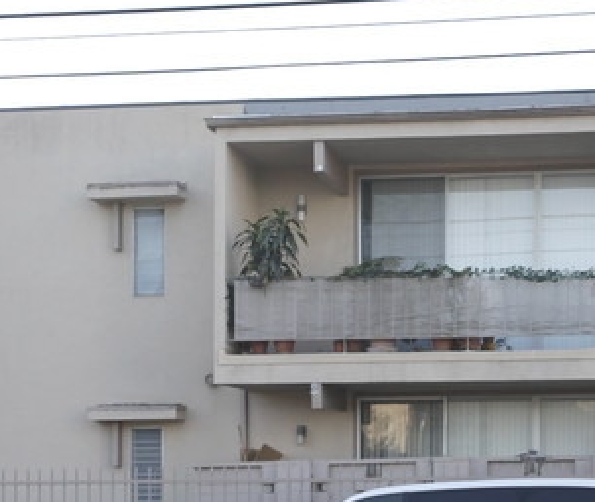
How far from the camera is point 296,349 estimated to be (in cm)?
2193

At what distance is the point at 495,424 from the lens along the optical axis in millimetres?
22152

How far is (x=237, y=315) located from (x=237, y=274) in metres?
0.69

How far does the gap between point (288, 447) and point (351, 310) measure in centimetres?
254

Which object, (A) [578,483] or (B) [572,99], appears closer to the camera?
(A) [578,483]

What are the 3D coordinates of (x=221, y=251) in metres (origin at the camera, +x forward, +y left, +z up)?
(21.56, 1.01, 0.00)

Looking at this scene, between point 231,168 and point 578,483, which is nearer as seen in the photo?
point 578,483

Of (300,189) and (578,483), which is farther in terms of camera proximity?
(300,189)

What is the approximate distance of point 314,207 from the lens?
75.6ft

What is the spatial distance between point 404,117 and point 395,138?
0.41 meters

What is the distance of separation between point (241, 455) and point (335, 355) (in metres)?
2.26

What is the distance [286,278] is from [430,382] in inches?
93.0

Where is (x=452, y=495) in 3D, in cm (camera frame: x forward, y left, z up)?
(1428, -139, -219)

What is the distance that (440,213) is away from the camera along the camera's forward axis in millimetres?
22652

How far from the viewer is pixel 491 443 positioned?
2211 centimetres

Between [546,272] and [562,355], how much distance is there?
3.70ft

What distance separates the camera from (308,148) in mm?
21911

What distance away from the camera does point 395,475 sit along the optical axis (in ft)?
65.0

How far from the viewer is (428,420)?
22.4 meters

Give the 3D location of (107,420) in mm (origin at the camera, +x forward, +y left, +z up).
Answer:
(22951, 2716, -2420)

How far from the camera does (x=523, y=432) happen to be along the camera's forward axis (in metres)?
22.1
